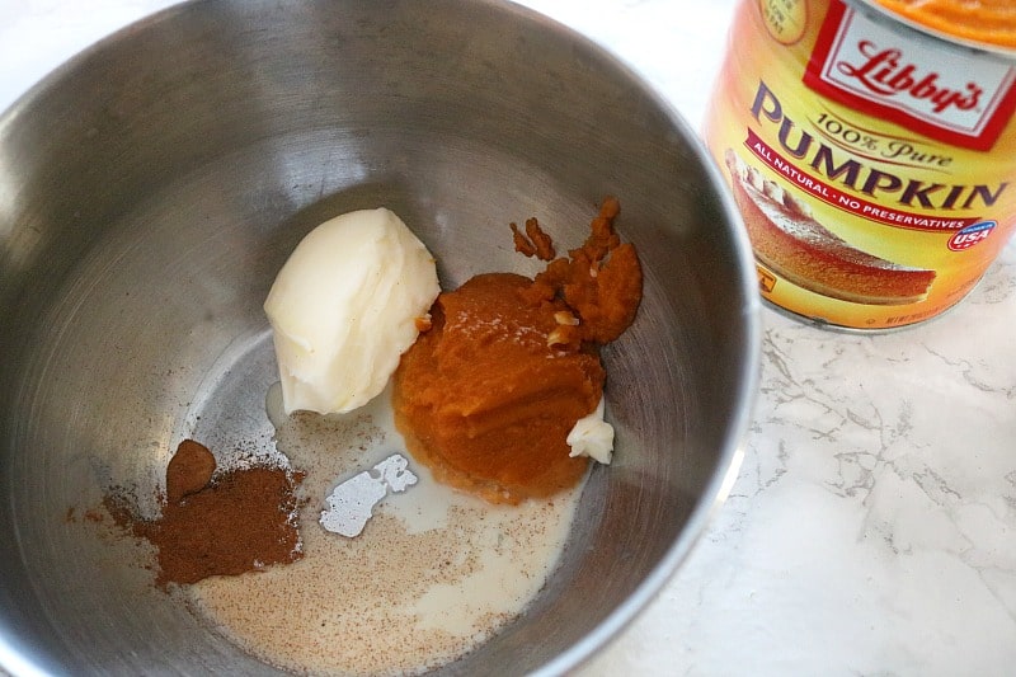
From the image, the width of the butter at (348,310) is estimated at 5.0 cm.
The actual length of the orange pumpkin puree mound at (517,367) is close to 10.6 cm.
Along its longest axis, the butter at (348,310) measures 7.2 cm.
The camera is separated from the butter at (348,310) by 42.4 cm.
